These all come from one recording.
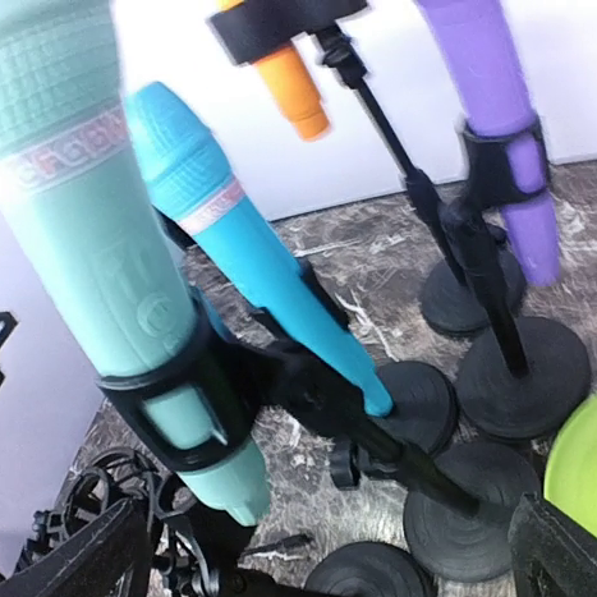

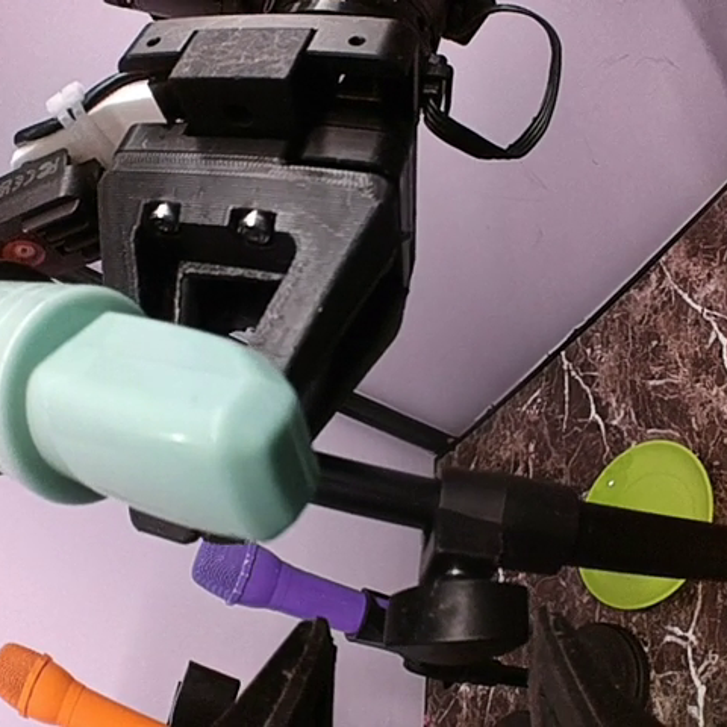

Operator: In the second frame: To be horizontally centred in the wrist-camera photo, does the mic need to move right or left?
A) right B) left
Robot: A
